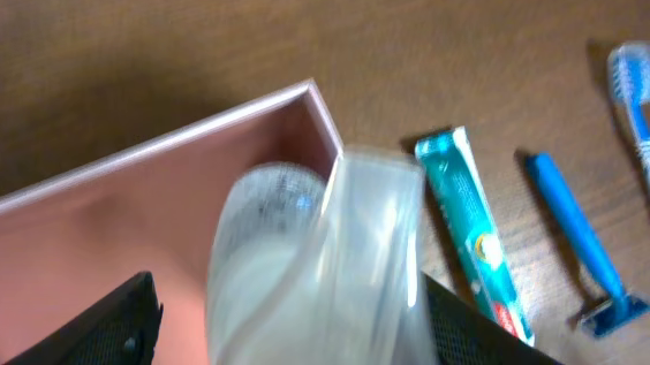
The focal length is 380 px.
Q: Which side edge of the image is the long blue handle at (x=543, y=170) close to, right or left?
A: right
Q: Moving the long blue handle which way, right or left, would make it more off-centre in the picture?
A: right
